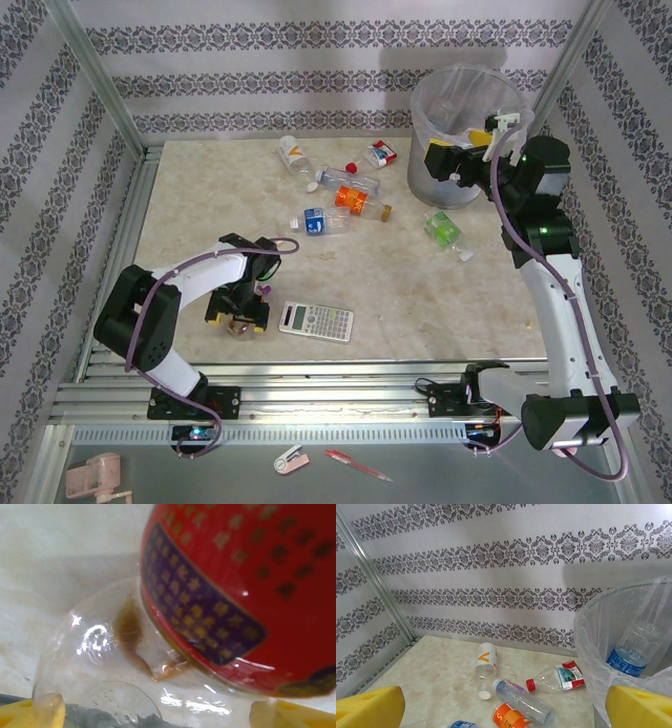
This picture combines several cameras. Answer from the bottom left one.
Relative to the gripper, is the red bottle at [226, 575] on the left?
no
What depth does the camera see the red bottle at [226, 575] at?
62 mm
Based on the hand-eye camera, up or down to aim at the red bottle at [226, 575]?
up
